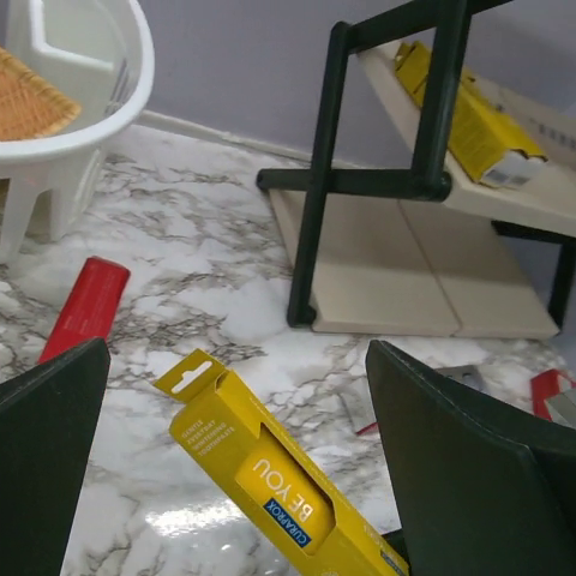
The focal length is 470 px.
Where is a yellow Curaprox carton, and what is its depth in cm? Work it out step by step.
Location: (225, 429)
Edge pixels: (245, 511), (307, 456)
Size in the image = √((307 - 245)² + (511 - 456)²) = 83 px
True size ≈ 4.4 cm
Depth = focal length × true size / size in the image = 470 × 4.4 / 83 = 24.9 cm
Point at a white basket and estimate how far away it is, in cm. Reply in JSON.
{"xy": [89, 47], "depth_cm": 47.9}
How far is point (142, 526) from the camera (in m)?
0.346
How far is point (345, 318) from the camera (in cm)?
53.0
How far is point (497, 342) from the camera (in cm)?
69.0
